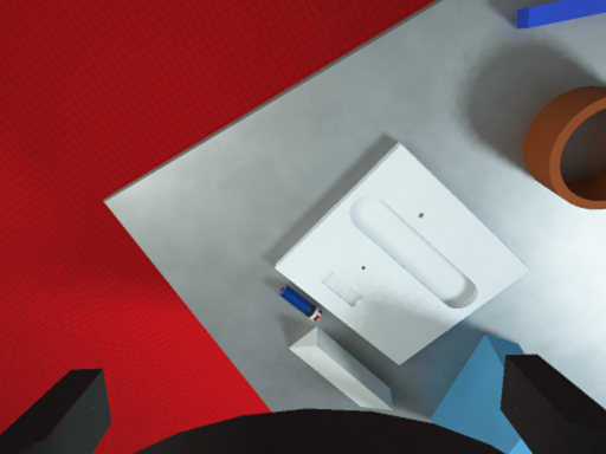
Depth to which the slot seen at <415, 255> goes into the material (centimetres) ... 0.9
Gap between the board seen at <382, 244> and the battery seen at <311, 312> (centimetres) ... 0.9
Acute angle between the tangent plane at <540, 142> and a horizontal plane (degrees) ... 90
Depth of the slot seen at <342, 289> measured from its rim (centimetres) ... 0.3
